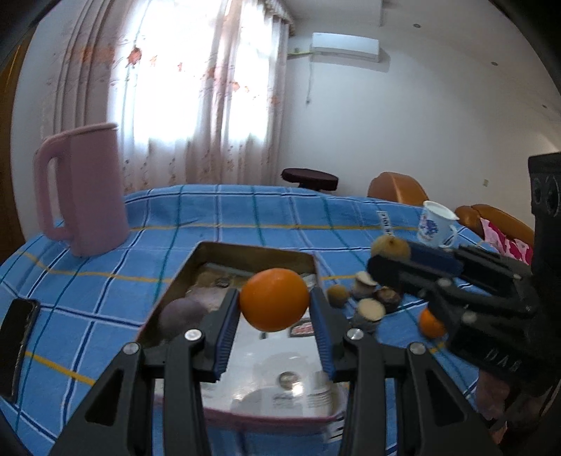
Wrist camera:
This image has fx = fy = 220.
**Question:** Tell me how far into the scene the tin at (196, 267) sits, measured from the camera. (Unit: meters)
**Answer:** 0.261 meters

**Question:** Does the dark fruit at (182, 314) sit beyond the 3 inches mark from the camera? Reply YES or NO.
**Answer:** YES

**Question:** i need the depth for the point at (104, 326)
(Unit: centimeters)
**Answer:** 16.3 centimeters

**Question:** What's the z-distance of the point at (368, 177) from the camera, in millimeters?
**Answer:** 2332 millimeters

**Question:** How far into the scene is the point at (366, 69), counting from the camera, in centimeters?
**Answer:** 176.8 centimeters

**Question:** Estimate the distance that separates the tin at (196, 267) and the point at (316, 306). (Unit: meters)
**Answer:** 0.201 meters

